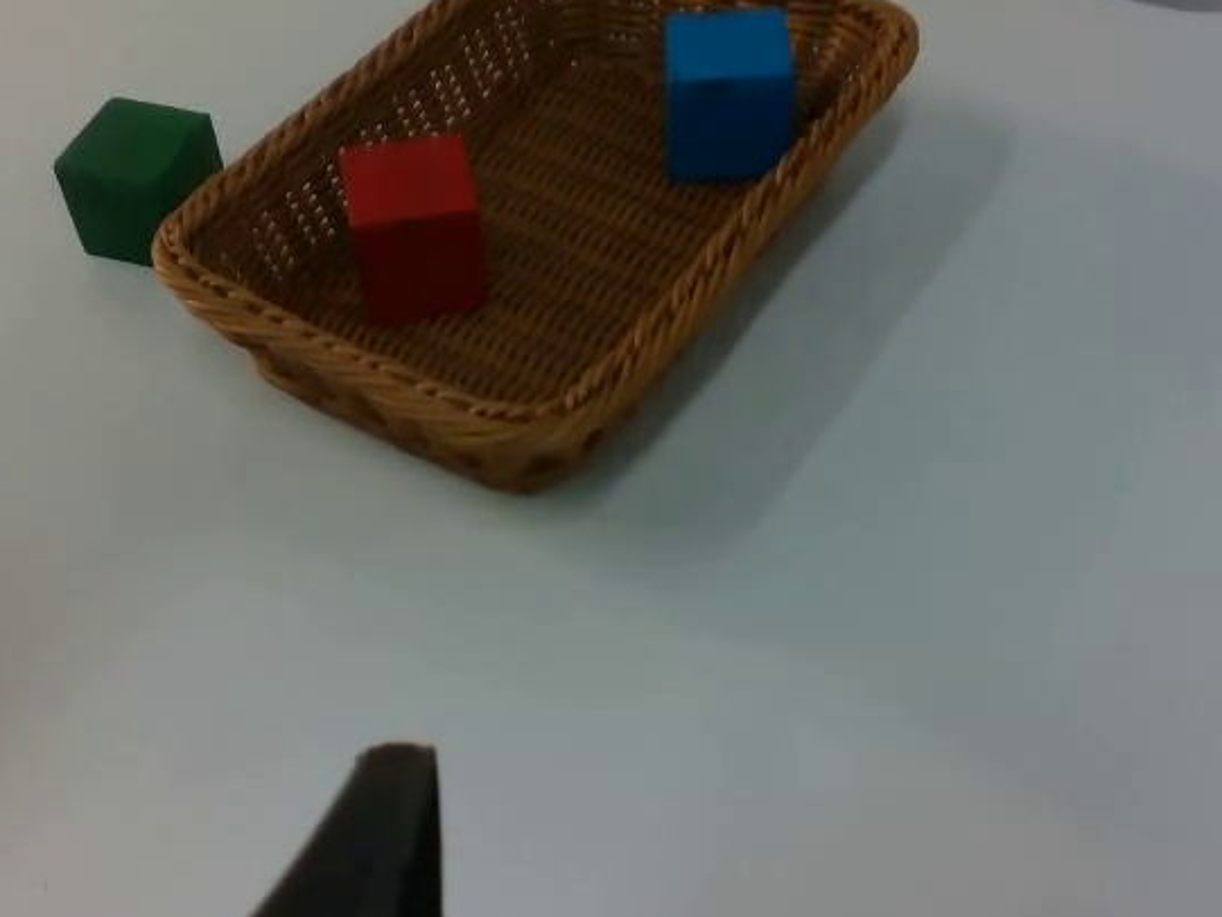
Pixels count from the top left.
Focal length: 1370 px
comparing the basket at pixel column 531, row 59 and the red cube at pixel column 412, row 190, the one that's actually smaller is the red cube.
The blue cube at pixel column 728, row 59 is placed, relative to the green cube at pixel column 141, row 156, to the right in this shot.
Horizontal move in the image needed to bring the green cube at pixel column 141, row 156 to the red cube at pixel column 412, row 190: right.
